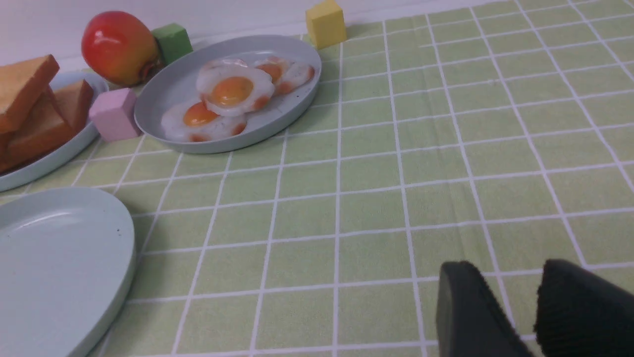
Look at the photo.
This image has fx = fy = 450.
Operator: What is the distance between the camera and the point at <64, 258>?
Robot: About 335 mm.
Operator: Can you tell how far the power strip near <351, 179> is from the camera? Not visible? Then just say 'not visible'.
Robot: not visible
Operator: What is the distance between the camera and the point at <599, 227>?
Robot: Estimated at 271 mm.
Operator: Locate any eggs with one point. Not visible? Then just say 'not visible'.
Robot: <233, 91>
